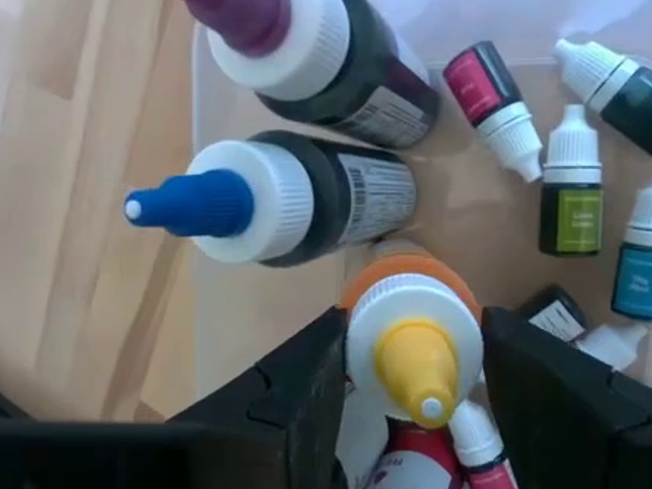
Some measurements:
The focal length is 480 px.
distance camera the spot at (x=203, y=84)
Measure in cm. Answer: roughly 22.3 centimetres
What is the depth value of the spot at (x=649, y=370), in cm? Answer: roughly 16.0 centimetres
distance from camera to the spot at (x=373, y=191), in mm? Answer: roughly 144 millimetres
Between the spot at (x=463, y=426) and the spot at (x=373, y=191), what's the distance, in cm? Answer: roughly 9.3 centimetres
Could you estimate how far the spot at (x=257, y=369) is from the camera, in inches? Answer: roughly 2.9 inches
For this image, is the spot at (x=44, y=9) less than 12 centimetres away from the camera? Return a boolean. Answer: false
